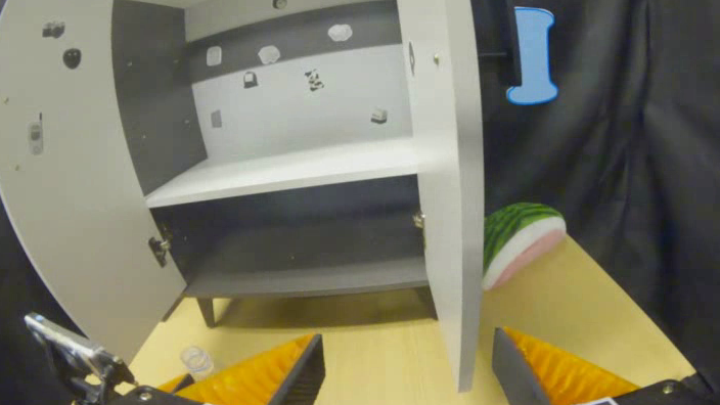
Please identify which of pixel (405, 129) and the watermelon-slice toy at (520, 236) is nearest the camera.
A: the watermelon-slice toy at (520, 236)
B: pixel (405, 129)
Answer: A
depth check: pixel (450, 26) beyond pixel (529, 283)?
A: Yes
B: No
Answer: B
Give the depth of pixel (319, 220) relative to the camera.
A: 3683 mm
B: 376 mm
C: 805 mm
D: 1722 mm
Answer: C
